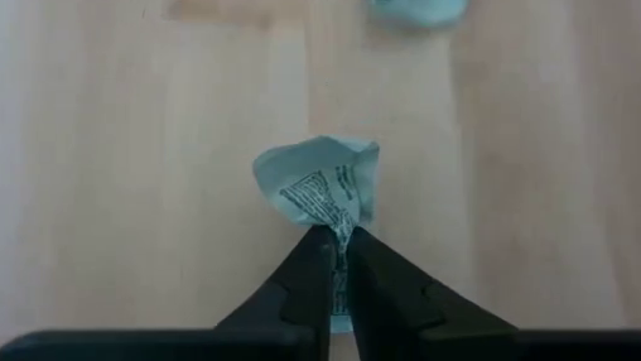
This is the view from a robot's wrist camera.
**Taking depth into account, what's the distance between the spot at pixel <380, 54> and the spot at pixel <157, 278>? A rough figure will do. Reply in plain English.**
Around 9cm.

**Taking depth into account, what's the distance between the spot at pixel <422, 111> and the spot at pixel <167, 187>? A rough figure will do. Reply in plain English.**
Around 8cm.

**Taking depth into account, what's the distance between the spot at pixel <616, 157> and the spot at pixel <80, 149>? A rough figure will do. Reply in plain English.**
Around 16cm.

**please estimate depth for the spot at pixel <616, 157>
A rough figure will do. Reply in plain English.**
Roughly 13cm from the viewpoint.

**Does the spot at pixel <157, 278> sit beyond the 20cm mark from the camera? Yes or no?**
No

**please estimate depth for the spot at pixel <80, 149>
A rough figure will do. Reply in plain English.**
Around 11cm.

